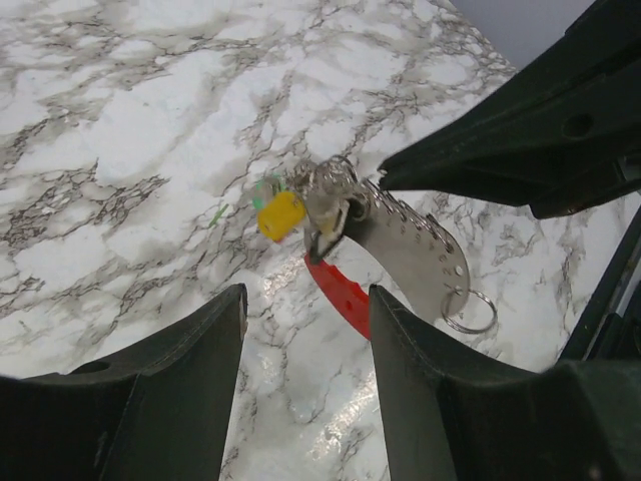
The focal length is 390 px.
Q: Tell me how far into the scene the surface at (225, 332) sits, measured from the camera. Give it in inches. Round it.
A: It's 5 inches away.
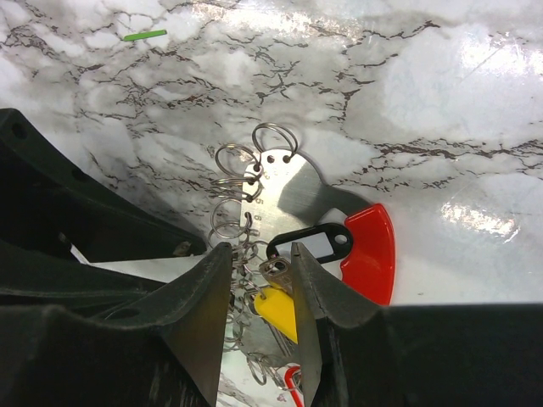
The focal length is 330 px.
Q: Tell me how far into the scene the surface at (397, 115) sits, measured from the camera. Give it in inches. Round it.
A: It's 6 inches away.
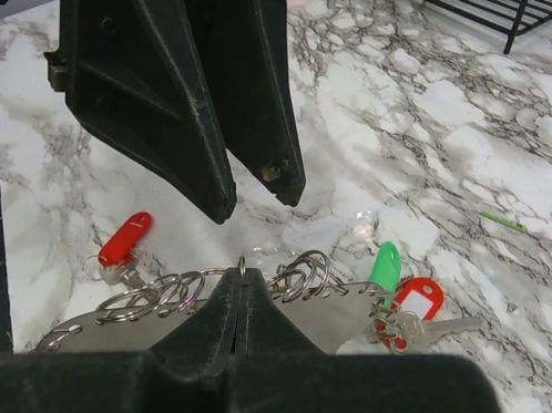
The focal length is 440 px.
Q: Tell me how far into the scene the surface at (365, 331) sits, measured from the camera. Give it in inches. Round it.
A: It's 9 inches away.
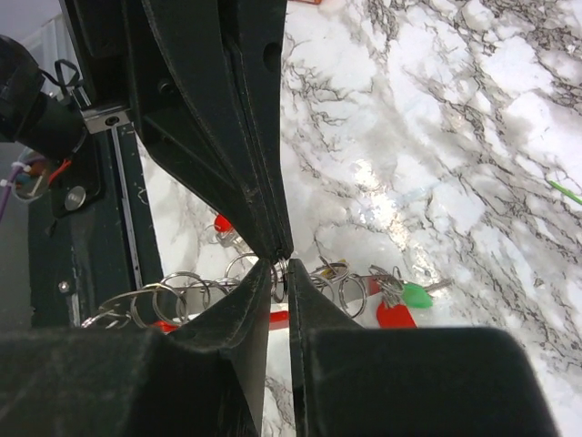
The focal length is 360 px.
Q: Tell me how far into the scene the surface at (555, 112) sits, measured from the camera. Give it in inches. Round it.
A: It's 11 inches away.
